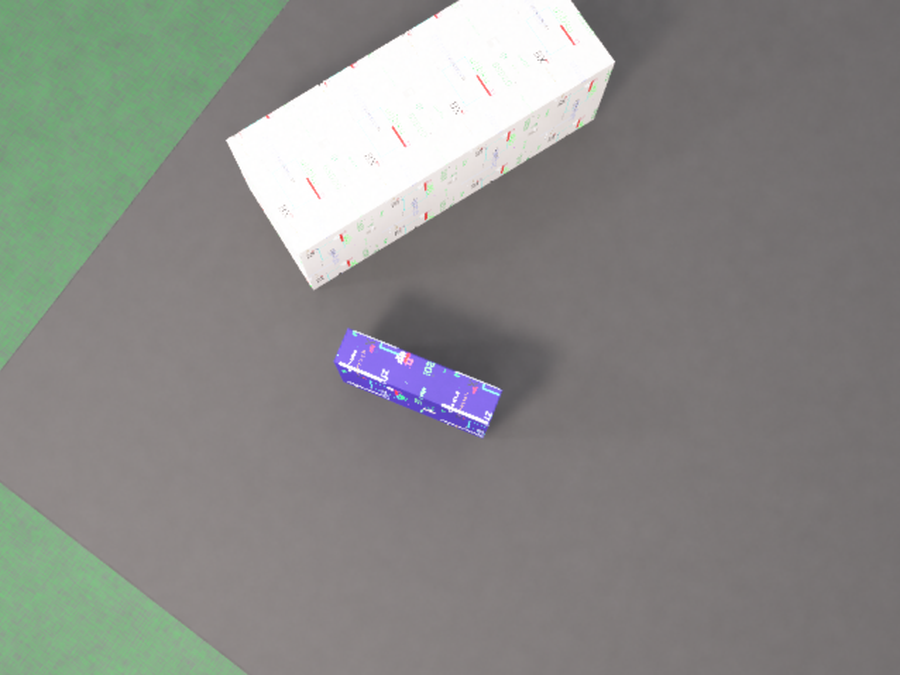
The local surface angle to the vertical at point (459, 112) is 90°.
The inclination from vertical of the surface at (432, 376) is 90°.
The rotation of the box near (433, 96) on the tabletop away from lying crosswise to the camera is 32°.
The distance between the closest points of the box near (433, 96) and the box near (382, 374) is 5.2 cm.
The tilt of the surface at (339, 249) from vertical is 0°.
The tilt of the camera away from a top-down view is 11°.
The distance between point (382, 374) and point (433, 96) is 17.5 cm.
